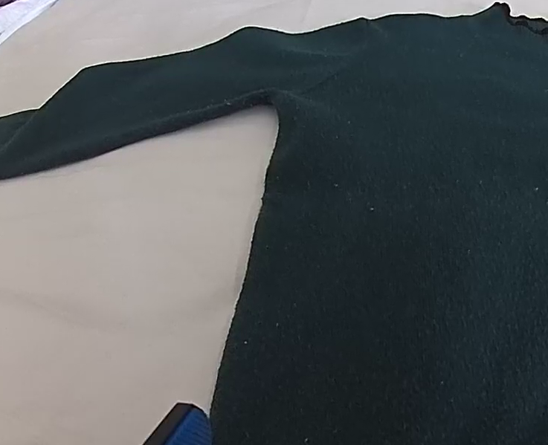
The bed located at (24, 293) is at a depth of 252 mm.
The range from the camera to the dark green sweater located at (515, 278) is 191 mm.
The distance from the camera to pixel (204, 62) is 395 mm.
As the crow flies, the dark green sweater located at (515, 278) to the bed located at (24, 293) is 278 mm.
Subtracting the depth of pixel (170, 330) from that of pixel (271, 212) gives 36 mm.
The estimated distance from pixel (12, 180) to pixel (170, 330) is 238 mm.
The segment joining pixel (271, 212) and pixel (204, 62) has a length of 210 mm.
Pixel (10, 195) is at a depth of 331 mm.
